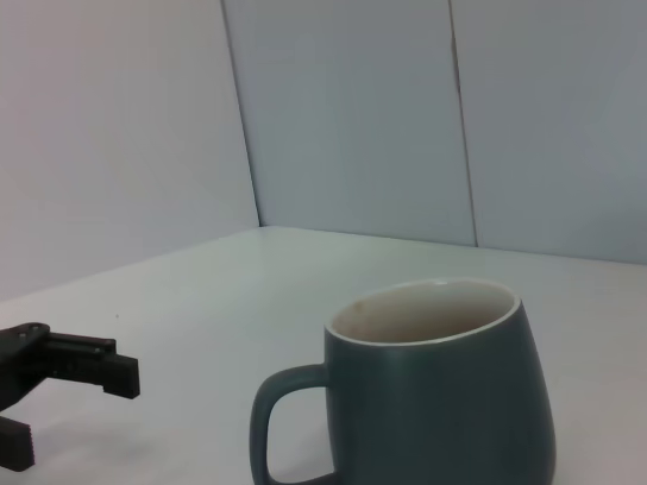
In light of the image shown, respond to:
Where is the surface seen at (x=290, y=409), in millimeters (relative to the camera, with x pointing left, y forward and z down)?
(19, 421, 98)

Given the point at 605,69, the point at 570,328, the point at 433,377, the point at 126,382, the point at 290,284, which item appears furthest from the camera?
the point at 290,284

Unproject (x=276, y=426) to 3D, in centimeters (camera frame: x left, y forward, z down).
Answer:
(2.6, 40.3, 10.3)

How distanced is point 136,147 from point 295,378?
656 millimetres

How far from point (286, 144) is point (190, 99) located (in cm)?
13.3

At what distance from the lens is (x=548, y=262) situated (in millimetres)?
627

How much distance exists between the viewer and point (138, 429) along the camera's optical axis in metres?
0.429

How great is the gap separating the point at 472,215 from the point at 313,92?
256 millimetres

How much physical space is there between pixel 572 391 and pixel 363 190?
459 millimetres

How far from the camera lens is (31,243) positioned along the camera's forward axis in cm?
81.3

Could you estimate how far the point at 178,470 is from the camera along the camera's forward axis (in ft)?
1.227

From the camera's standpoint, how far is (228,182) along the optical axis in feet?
3.180

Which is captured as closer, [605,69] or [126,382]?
[126,382]

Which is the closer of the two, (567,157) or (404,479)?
(404,479)

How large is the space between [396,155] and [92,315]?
345 mm

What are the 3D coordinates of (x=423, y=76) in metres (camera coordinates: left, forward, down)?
(-0.097, 0.697, -0.160)

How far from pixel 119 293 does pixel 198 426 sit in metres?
0.375

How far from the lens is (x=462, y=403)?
0.258 metres

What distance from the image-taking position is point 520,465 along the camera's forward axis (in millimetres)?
270

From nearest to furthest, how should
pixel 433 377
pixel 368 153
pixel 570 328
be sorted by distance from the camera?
pixel 433 377, pixel 570 328, pixel 368 153

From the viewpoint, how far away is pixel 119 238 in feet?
2.883

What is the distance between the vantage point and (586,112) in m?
0.573

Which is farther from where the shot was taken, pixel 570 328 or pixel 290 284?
pixel 290 284
